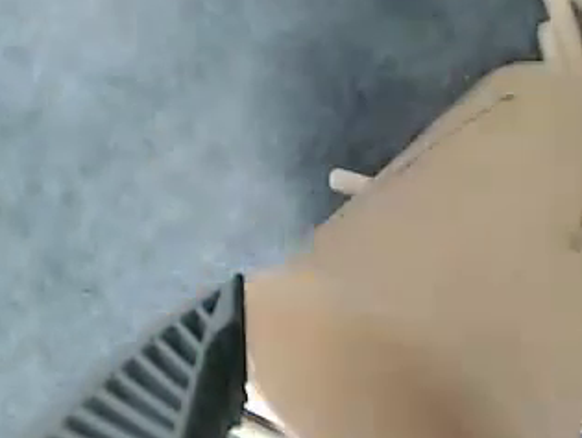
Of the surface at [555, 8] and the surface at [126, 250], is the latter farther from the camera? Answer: Yes
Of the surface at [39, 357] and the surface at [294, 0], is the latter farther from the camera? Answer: No
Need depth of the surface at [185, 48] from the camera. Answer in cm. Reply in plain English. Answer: From the look of it, the surface at [185, 48] is 23.2 cm from the camera.
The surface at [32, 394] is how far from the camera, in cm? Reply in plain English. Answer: The z-distance from the camera to the surface at [32, 394] is 26.4 cm.
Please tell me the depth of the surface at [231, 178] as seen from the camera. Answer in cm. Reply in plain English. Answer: The z-distance from the camera to the surface at [231, 178] is 23.9 cm.
